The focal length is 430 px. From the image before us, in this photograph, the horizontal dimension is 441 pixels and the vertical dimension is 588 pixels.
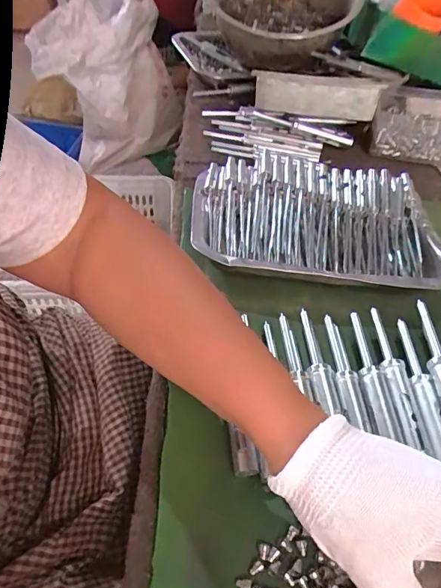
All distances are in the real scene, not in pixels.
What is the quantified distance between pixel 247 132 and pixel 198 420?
0.45 m

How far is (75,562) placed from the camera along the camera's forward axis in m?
0.36

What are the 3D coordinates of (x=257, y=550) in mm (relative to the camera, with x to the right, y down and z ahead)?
(25, 168, 266)

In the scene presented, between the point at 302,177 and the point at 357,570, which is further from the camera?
the point at 302,177

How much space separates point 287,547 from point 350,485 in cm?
11.2

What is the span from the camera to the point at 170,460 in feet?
0.99

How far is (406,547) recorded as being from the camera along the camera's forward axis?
176 mm

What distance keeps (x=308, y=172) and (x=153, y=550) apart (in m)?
0.39

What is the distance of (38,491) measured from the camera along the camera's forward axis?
39.4 centimetres

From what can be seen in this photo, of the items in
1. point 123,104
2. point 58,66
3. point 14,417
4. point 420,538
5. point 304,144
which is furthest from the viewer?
point 123,104

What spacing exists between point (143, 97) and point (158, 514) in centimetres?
125.6

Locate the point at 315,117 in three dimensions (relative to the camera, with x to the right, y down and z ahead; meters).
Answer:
(0.126, -0.235, 0.605)

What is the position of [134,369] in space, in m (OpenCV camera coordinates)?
(-0.102, 0.090, 0.493)

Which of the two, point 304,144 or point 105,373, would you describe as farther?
point 304,144

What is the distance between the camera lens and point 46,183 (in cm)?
27.6

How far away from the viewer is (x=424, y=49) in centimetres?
67.6

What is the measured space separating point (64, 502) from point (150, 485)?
0.18 m

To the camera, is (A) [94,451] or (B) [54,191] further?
(A) [94,451]

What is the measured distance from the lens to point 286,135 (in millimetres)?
622

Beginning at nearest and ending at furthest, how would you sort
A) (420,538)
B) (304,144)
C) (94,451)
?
(420,538), (94,451), (304,144)

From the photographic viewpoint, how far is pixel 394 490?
0.19m

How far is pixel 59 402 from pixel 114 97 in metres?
1.00

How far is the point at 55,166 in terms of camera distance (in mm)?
286
